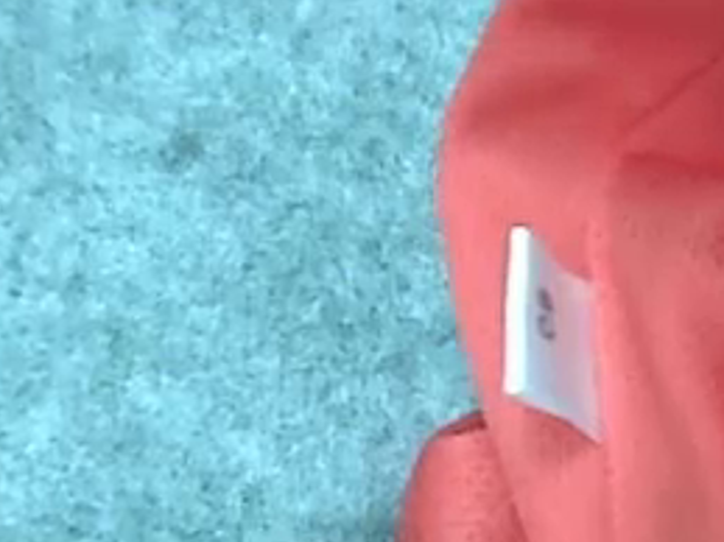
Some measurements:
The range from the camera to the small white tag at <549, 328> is 124 millimetres.
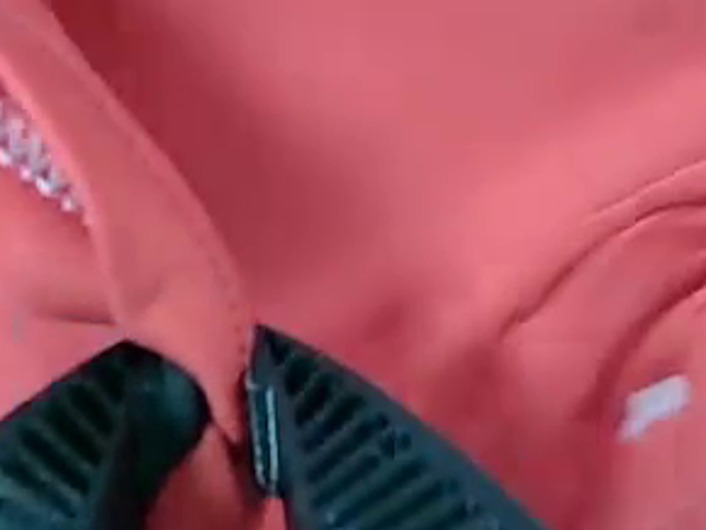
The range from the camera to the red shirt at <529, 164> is 170 millimetres.
